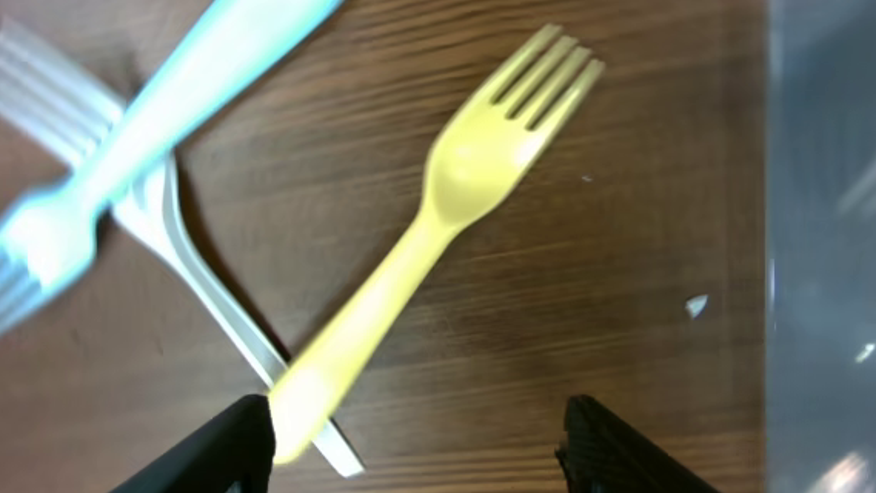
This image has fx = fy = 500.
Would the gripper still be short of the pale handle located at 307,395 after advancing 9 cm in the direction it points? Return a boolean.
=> false
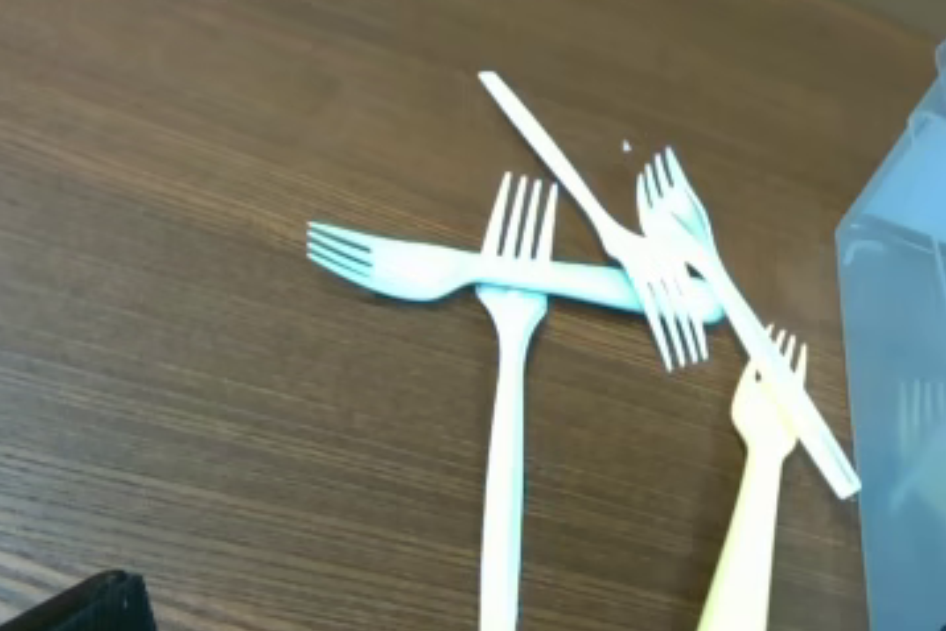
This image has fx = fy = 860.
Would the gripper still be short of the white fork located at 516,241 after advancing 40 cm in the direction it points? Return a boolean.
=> false
